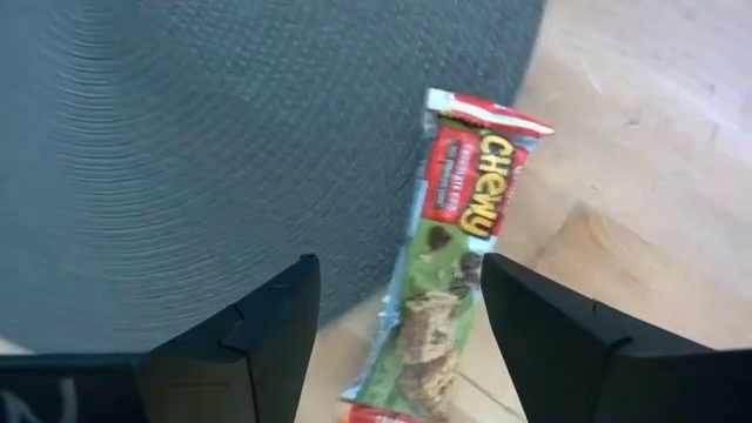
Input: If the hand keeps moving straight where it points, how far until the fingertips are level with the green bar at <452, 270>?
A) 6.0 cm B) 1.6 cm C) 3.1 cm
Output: B
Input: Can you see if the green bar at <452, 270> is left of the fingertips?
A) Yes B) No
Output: B
